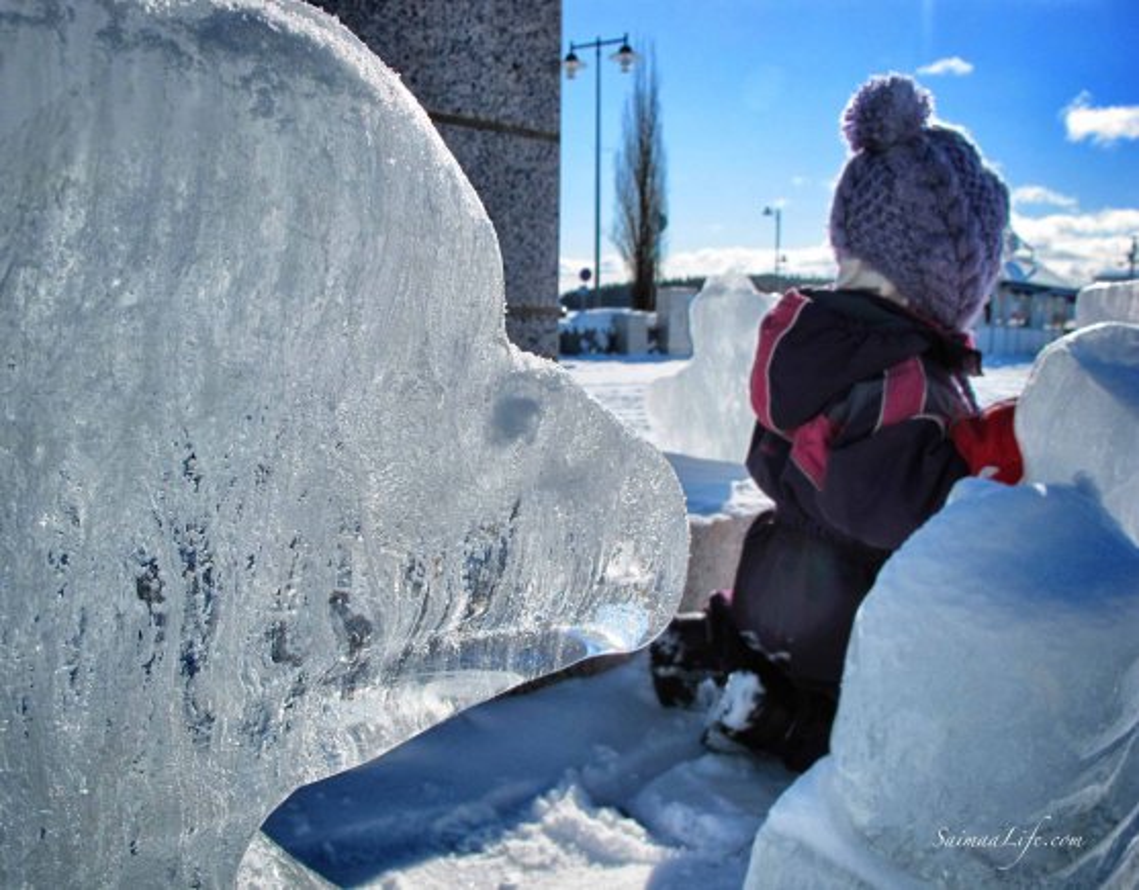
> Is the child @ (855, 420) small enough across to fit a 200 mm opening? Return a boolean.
False
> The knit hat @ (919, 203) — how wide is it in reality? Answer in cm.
About 22.2 cm
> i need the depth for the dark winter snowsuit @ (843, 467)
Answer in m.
About 1.591 m
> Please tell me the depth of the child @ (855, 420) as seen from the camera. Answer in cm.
About 161.0 cm
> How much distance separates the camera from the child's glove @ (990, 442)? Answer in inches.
About 58.5 in
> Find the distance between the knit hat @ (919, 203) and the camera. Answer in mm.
About 1648 mm
